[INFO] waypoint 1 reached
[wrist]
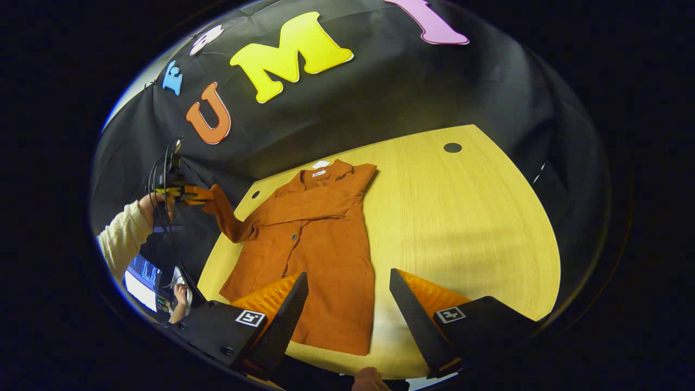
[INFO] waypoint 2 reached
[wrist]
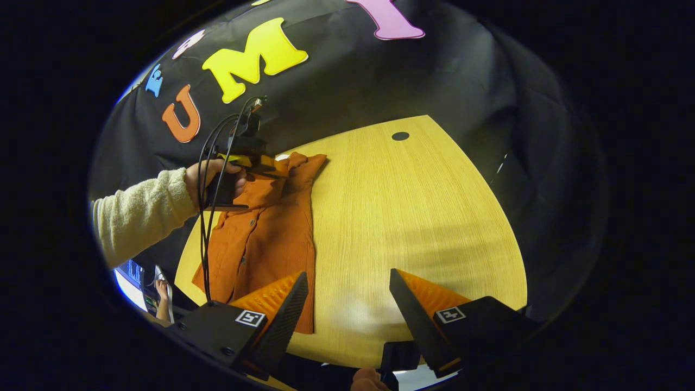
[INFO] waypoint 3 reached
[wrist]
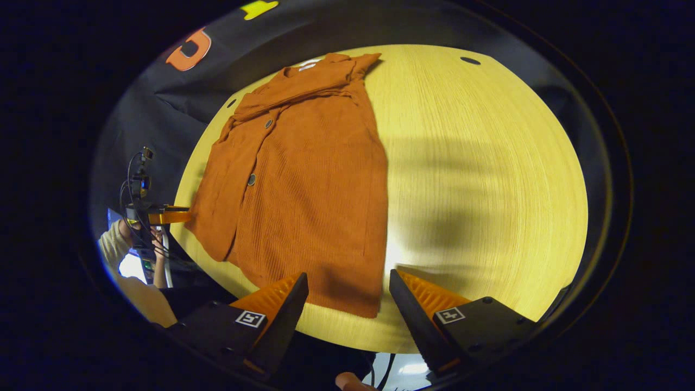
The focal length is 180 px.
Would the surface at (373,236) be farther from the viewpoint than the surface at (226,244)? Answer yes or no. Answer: no
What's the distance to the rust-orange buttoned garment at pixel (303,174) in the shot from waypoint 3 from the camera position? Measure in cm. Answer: 21.9 centimetres
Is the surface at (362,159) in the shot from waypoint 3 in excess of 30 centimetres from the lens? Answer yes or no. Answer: no
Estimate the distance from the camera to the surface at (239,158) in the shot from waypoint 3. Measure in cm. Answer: 28.8 centimetres
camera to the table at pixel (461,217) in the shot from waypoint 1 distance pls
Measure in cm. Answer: 28.3 centimetres
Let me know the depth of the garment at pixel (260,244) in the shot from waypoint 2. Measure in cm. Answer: 37.2 centimetres
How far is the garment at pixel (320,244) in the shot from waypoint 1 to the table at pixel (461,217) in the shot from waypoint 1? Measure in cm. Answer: 30.8 centimetres
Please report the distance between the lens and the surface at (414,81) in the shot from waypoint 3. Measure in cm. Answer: 22.0 centimetres
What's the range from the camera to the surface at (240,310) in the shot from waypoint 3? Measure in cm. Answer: 6.3 centimetres
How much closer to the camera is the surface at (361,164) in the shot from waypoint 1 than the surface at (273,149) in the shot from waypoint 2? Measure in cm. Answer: 17.7 centimetres
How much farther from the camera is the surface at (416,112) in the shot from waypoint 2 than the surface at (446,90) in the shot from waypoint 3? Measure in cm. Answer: 35.0 centimetres
